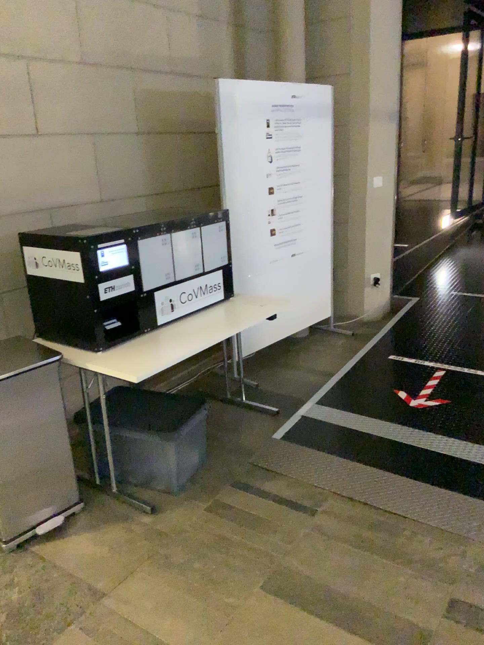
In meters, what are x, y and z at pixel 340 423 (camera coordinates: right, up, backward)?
(0.56, -0.61, -3.02)

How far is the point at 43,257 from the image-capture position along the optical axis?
237 centimetres

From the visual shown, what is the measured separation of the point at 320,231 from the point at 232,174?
1075 mm

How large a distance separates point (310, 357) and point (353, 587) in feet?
7.29

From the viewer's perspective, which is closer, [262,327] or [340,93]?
[262,327]

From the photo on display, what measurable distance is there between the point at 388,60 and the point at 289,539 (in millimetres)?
3717

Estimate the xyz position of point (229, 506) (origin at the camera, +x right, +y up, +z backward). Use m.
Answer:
(-0.05, -0.86, -2.41)

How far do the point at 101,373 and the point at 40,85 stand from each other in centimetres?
167

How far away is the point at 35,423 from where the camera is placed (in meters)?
2.23

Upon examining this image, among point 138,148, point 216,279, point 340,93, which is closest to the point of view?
point 216,279

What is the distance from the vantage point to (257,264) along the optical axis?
374 cm

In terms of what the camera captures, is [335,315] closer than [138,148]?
No

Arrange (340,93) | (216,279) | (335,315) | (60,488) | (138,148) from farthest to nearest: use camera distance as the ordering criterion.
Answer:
(335,315) → (340,93) → (138,148) → (216,279) → (60,488)

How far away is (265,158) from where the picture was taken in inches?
142

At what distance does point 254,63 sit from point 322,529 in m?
3.66

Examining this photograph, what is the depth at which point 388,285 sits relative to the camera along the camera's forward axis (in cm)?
484

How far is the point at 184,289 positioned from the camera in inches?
110

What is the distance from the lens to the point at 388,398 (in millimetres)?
3232

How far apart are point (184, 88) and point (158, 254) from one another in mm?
1787

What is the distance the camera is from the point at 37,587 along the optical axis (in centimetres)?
202

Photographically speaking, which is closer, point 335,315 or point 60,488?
point 60,488

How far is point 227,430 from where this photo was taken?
3.07 meters

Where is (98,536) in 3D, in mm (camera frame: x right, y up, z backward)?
(-601, -933, -2262)
